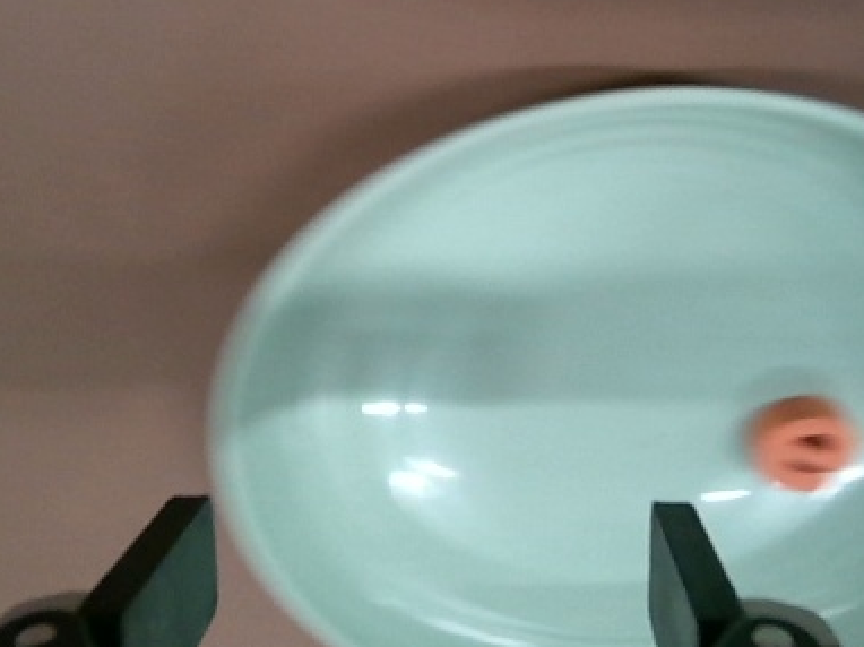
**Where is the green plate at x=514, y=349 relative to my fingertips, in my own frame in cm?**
Right 1.6cm, up 2.2cm and forward 4.9cm.

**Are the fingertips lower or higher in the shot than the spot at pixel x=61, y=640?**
Higher.

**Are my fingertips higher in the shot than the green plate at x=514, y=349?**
No.

